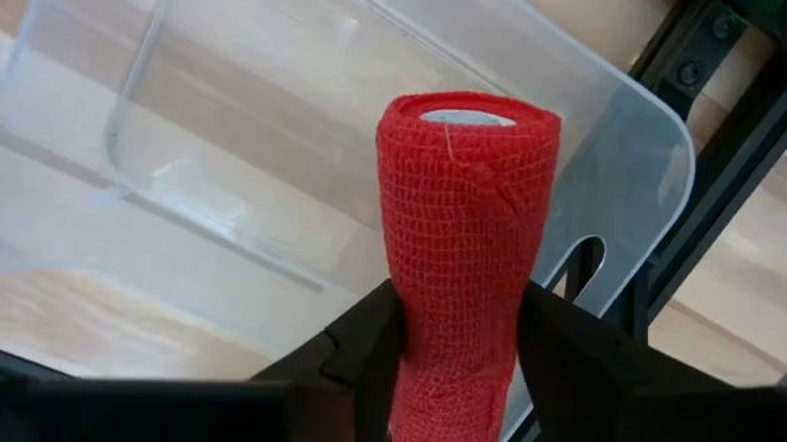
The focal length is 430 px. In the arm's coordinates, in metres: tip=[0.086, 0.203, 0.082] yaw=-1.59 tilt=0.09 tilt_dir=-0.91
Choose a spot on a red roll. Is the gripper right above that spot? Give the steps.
Red roll: pixel (466, 221)
Going straight down, the gripper lands at: (459, 296)
Offset right in the image ≈ -0.003 m
Offset up in the image ≈ 0.026 m
Image right, in the arm's axes = (cos(yaw), sin(yaw)) = (cos(-1.59), sin(-1.59)) = (-0.019, -1.000)
Image up, in the arm's axes = (-sin(yaw), cos(yaw)) = (1.000, -0.019)
Move = offset right × image right + offset up × image up = -0.003 × (-0.019, -1.000) + 0.026 × (1.000, -0.019) = (0.026, 0.003) m
Target = tip + move = (0.086, 0.203) + (0.026, 0.003) = (0.112, 0.206) m
Length of the move = √(0.026² + 0.003²) = 0.026 m
Lined up (within 0.02 m)? 0.026 ≥ 0.02, so no
